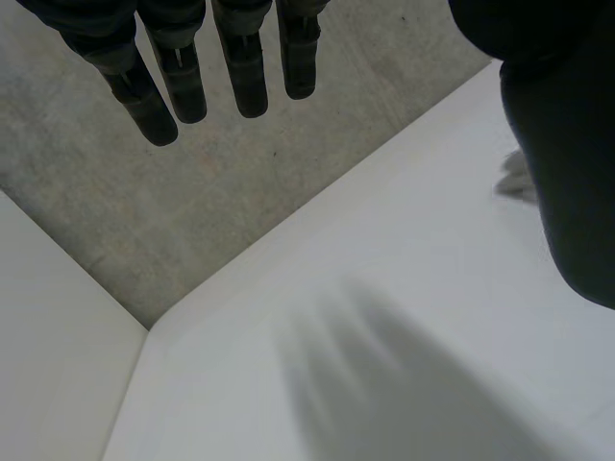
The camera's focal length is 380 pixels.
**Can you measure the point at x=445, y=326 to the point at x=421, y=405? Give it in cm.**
approx. 5.6cm

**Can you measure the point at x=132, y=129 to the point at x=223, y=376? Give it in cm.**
approx. 41.5cm

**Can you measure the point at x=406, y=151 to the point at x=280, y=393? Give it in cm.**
approx. 40.1cm

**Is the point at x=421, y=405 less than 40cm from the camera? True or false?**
true

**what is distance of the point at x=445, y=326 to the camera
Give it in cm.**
approx. 23.7cm

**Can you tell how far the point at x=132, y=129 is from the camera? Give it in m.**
approx. 0.576m

